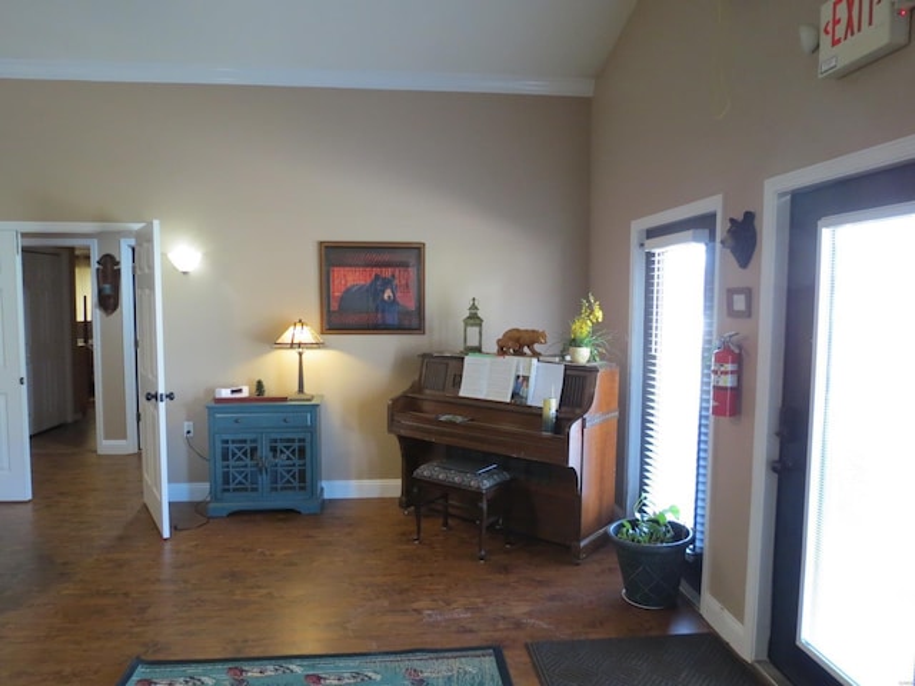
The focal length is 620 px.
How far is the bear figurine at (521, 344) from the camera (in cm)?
385.0
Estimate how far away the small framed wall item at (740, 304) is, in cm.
258.6
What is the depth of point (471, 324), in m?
4.359
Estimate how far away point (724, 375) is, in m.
2.604
